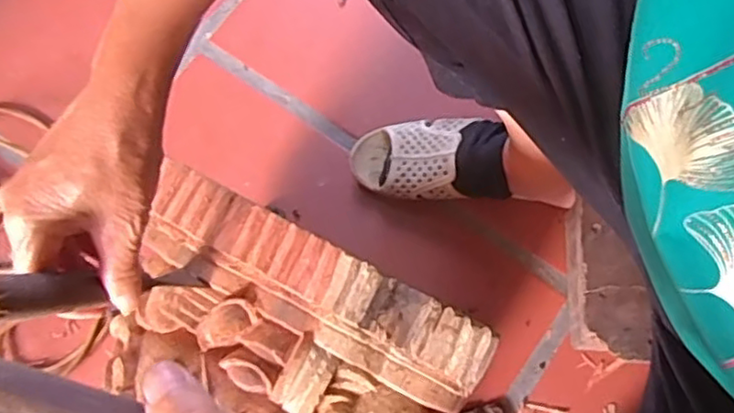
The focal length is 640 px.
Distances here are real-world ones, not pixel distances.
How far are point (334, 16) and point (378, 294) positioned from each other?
16.93 inches

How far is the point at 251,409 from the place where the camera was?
440 mm

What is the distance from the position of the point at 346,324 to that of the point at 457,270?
250 mm

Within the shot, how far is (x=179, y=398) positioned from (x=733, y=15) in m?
0.237

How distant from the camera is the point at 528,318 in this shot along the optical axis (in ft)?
2.099

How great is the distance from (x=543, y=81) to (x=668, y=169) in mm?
139

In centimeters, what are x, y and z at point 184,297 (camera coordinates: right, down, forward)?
(-12.9, 6.5, 46.4)

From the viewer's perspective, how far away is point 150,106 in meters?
0.327

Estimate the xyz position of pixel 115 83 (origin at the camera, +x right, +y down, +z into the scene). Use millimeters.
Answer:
(-124, -61, 320)

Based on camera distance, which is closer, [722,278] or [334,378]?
[722,278]

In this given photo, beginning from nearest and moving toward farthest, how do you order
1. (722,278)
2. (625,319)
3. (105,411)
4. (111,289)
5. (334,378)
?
(105,411) → (722,278) → (111,289) → (334,378) → (625,319)

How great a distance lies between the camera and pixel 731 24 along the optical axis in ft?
0.729

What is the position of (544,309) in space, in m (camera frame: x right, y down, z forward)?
(0.178, 0.103, 0.639)

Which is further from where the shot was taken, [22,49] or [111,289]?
[22,49]

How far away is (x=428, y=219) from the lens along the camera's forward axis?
0.687 meters

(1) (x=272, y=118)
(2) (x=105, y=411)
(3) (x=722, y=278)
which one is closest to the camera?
(2) (x=105, y=411)

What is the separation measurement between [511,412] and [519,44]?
37.5 cm

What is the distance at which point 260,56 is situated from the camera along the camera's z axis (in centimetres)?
74.5

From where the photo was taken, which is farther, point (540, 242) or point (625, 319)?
point (540, 242)

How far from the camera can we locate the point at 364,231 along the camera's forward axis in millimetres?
688

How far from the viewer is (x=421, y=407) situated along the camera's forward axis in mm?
452

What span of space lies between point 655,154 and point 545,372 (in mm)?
386

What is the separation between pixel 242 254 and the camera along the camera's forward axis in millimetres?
458
